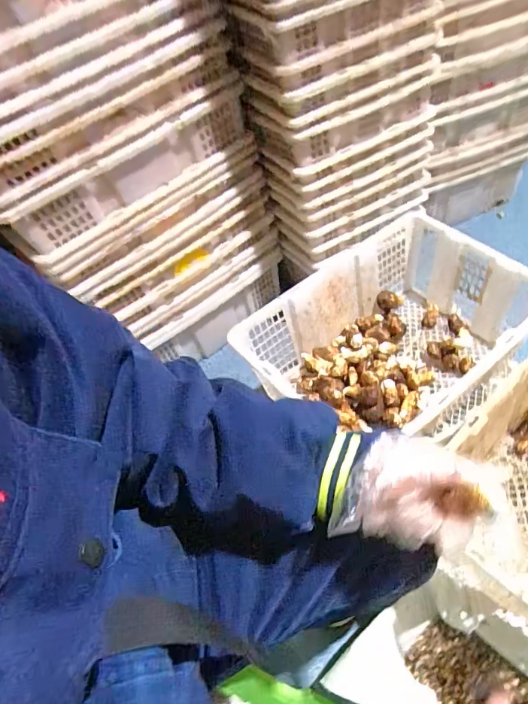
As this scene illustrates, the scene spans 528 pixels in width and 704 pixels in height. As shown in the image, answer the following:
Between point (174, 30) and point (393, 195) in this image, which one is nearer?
point (174, 30)

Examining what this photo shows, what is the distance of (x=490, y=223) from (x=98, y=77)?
41.93 inches

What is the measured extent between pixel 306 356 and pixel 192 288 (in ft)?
1.187

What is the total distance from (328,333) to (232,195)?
368mm

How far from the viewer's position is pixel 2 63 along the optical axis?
0.733m

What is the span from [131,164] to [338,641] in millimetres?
907

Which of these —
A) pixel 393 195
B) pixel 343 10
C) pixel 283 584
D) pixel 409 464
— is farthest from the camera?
pixel 393 195

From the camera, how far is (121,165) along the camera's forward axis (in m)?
0.878

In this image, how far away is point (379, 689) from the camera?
21.63 inches

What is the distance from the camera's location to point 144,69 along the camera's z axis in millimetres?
824

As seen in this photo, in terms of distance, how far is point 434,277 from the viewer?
0.888 metres

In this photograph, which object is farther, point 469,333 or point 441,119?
point 441,119

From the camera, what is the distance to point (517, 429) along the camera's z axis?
0.659 metres

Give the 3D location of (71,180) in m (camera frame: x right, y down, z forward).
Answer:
(-0.286, -0.249, 0.836)

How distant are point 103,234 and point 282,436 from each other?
700 mm

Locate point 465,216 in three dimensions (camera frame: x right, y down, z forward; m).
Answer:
(0.648, -0.401, 1.345)

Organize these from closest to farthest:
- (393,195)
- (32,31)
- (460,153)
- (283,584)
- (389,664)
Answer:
(283,584), (389,664), (32,31), (393,195), (460,153)

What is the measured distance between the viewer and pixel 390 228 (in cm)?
86.3

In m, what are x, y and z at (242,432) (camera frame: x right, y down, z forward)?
(-0.012, 0.064, 0.312)

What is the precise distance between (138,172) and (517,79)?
2.911 ft

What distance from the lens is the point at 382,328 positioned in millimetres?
867

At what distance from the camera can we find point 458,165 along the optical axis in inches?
46.22
